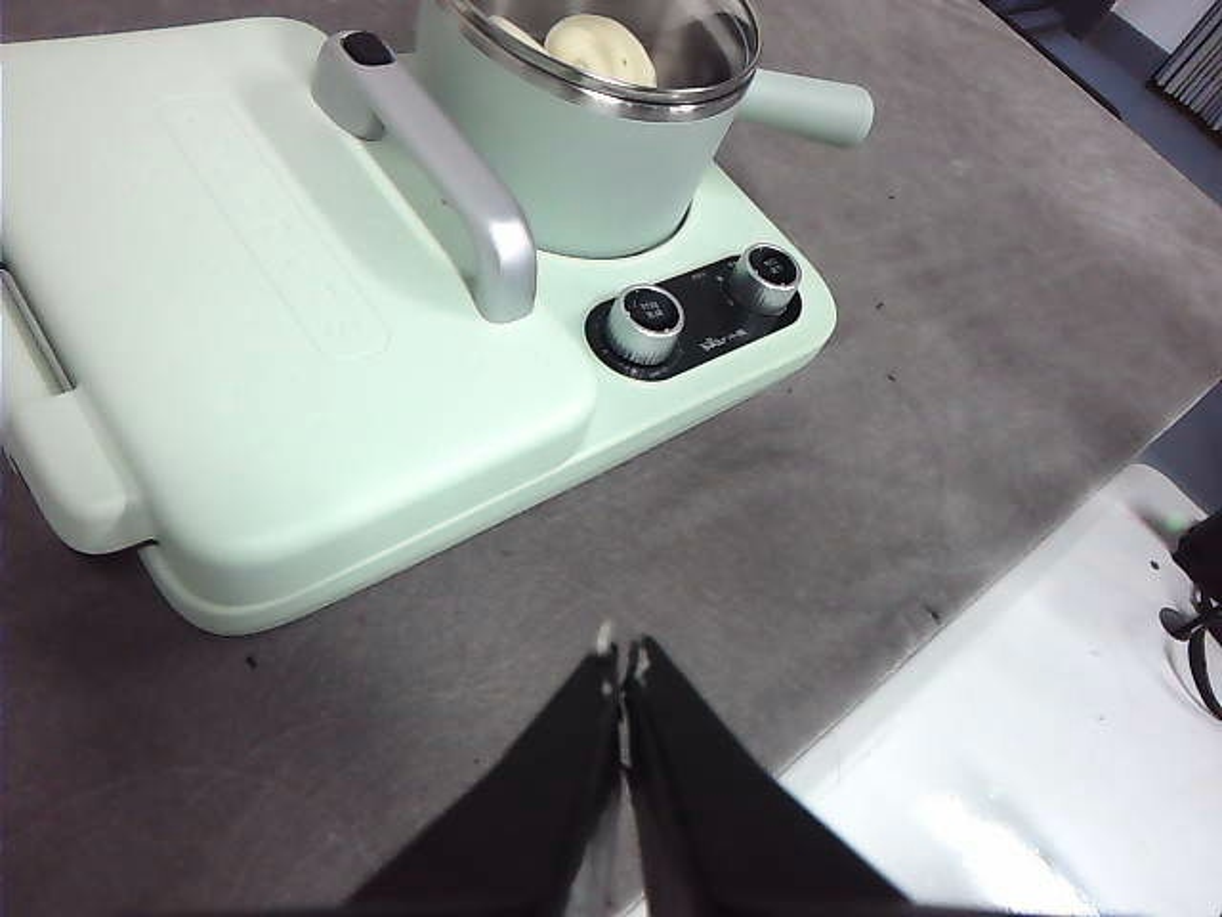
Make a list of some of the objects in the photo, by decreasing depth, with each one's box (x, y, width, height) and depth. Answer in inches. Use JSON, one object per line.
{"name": "white egg", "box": [544, 13, 113, 75], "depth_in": 15.9}
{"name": "light green cooking pot", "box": [412, 0, 461, 258], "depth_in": 14.9}
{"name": "light green electric griddle", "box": [0, 19, 834, 615], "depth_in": 11.7}

